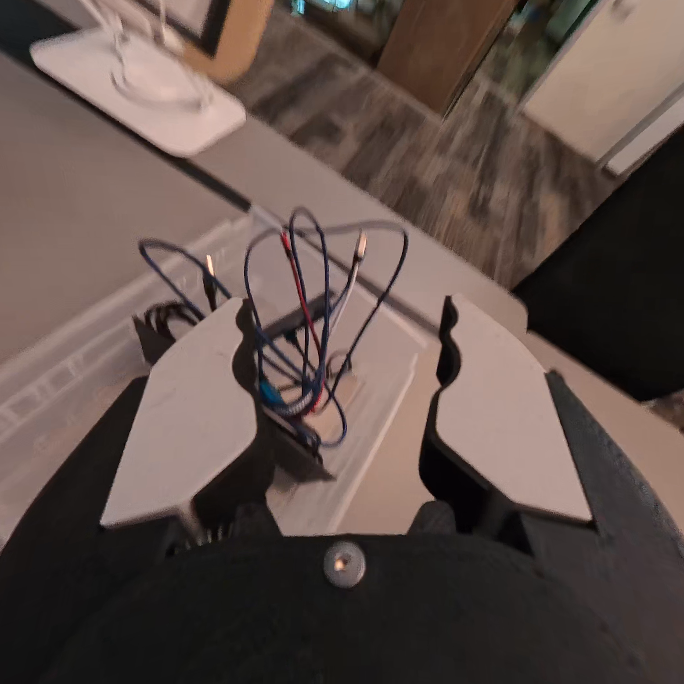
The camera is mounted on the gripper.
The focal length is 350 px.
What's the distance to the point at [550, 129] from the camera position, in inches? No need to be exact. 126 inches
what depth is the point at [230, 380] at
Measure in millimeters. 90 millimeters
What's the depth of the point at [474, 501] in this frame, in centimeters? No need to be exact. 7 centimeters
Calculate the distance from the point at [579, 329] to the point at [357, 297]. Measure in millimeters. 618 millimeters
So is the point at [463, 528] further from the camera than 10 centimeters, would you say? no
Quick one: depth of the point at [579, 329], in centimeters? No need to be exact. 73 centimeters
